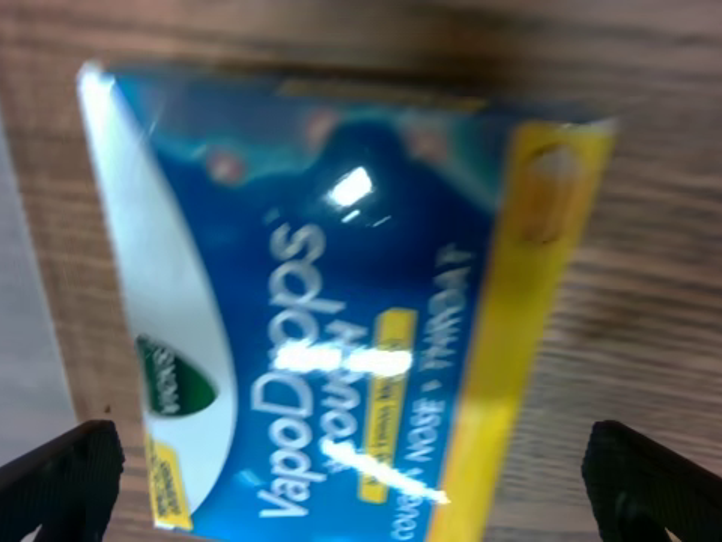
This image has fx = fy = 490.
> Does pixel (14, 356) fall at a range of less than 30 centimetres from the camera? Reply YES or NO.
YES.
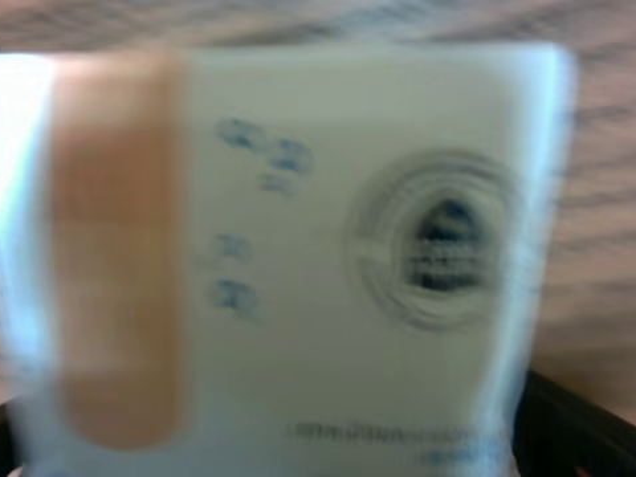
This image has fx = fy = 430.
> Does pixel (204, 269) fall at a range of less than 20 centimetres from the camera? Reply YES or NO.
YES.
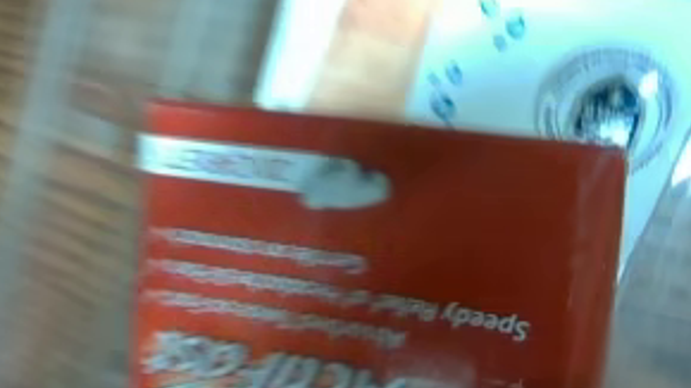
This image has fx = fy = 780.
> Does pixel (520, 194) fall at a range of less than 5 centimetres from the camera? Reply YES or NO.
NO.
